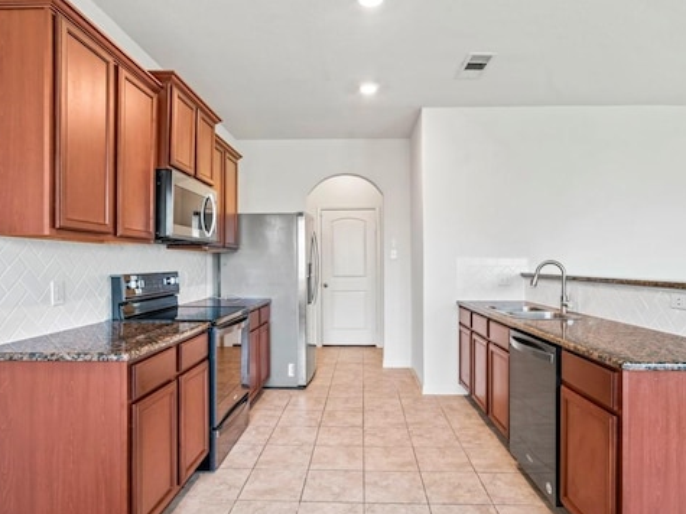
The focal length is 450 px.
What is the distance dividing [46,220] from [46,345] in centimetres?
51

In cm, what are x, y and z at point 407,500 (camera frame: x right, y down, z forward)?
(32, 121, 221)

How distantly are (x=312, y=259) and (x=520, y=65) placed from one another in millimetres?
2476

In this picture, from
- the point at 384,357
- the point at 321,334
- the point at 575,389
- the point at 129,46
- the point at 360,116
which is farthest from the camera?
the point at 321,334

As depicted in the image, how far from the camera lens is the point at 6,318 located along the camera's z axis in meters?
1.84

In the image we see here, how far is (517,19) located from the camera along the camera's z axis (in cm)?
258

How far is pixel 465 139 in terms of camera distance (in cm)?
402

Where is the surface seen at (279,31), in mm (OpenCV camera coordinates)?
(-377, -1347, 2700)

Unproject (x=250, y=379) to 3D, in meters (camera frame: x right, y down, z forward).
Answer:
(-0.70, 0.93, 3.40)

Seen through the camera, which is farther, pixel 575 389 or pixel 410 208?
pixel 410 208

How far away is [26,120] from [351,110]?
9.27 feet

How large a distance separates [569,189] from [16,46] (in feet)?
13.0

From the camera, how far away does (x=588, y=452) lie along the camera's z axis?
172cm

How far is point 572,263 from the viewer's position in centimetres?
397

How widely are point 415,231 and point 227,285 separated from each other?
1.92 metres

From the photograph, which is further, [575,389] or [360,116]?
[360,116]

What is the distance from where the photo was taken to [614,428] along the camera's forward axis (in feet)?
5.08

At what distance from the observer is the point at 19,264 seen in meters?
1.91

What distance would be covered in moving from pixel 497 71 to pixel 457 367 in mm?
2440

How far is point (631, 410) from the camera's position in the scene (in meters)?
1.51

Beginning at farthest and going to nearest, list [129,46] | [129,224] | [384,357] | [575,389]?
[384,357] > [129,46] > [129,224] > [575,389]

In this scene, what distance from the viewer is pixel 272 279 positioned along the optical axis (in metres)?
4.24

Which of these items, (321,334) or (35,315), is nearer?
(35,315)
